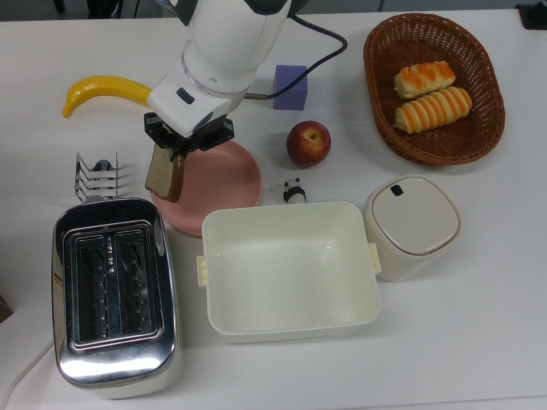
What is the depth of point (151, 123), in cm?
68.4
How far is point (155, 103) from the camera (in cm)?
56.7
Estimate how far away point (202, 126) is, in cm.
64.4
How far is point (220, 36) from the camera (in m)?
0.50
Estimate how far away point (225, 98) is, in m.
0.58
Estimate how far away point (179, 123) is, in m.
0.56
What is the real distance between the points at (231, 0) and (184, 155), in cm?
32.7
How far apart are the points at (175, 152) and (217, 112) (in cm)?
18.0
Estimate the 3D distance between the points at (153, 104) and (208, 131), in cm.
10.6
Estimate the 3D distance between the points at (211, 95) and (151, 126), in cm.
14.1
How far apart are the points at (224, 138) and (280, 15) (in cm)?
26.3
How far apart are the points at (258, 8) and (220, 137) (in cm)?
27.3
